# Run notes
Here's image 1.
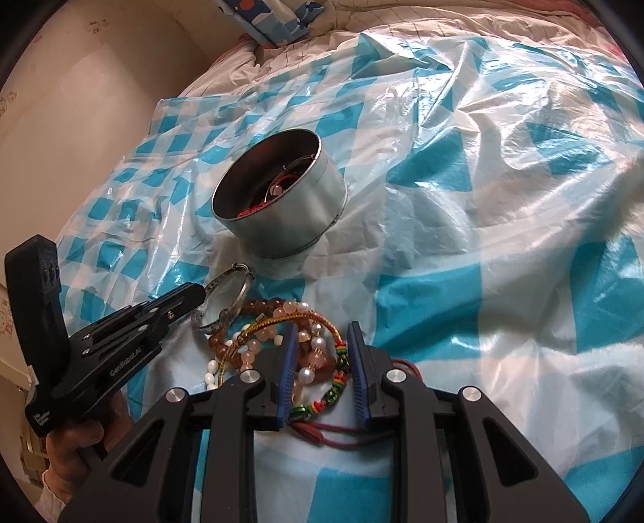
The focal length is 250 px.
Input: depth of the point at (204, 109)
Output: 488 mm
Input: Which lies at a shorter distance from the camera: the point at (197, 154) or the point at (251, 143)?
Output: the point at (251, 143)
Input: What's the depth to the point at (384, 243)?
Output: 130 mm
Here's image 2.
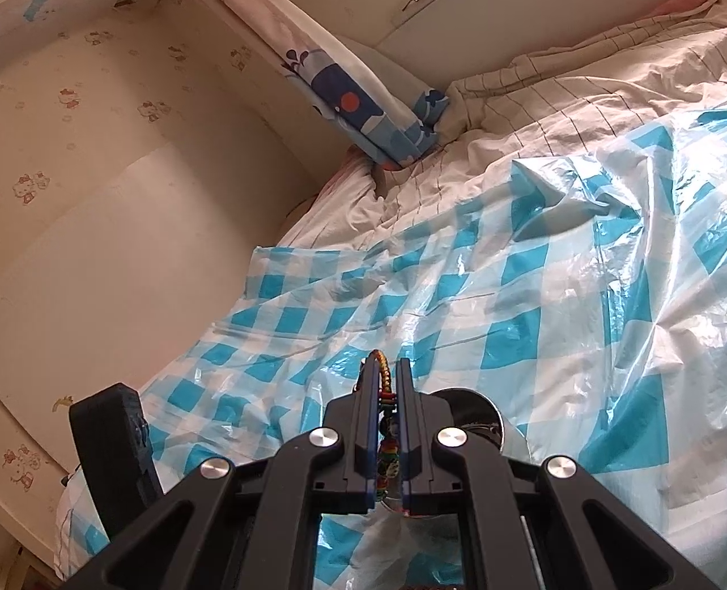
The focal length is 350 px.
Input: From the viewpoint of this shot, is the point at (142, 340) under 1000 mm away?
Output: yes
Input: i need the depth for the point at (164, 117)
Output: 964 mm
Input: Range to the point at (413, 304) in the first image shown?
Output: 114 mm
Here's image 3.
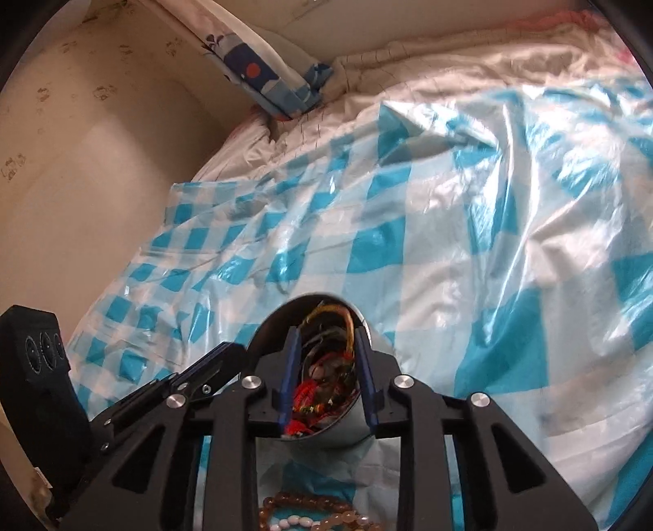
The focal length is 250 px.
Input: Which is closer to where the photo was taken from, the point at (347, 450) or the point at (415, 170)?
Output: the point at (347, 450)
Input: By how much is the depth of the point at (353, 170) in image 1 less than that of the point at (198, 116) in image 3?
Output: 738 mm
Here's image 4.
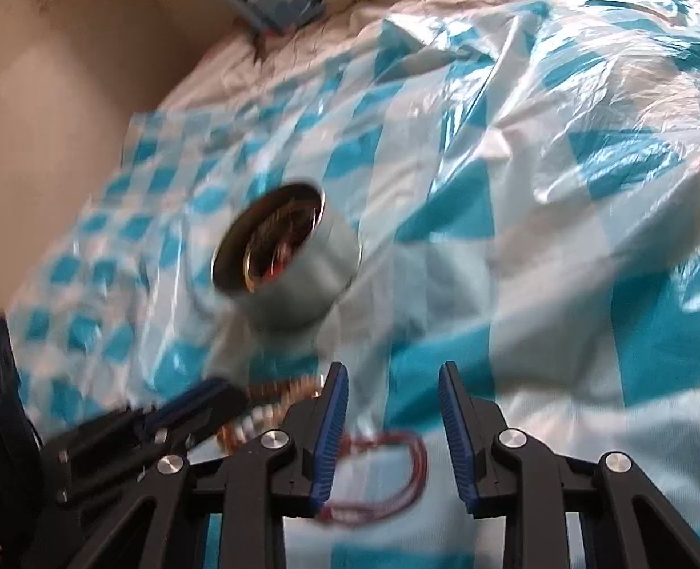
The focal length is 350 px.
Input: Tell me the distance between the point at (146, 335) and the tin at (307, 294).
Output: 181 mm
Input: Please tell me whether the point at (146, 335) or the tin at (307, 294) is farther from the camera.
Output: the point at (146, 335)
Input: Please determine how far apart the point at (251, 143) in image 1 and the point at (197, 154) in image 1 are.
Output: 225 mm
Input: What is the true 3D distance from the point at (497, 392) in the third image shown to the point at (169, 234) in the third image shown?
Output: 662 mm
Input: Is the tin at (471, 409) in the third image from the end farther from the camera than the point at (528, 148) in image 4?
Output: yes
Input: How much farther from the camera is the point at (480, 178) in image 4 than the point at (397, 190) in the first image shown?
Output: 55 mm
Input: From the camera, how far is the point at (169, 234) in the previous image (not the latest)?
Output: 528 mm
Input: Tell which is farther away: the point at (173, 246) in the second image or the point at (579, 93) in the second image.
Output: the point at (173, 246) in the second image
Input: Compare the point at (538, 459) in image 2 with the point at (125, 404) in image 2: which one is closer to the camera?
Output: the point at (125, 404) in image 2
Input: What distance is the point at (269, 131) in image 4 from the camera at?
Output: 499 mm
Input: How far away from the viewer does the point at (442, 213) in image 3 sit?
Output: 199 mm
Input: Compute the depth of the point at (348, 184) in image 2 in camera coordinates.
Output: 894 mm
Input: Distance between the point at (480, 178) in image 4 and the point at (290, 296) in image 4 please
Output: 133 mm
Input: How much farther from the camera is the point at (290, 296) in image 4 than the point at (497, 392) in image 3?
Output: 113 mm
